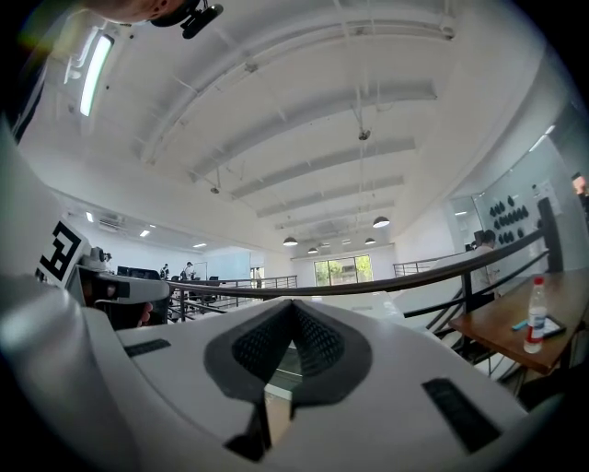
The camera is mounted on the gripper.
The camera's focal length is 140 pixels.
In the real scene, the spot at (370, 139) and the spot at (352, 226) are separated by 12.9 feet, point to point.
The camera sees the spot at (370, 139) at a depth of 8.4 feet.
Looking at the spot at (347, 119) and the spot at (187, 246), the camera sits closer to the spot at (347, 119).
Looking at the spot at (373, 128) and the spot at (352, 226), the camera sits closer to the spot at (373, 128).
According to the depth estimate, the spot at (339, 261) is 19.1 feet from the camera.
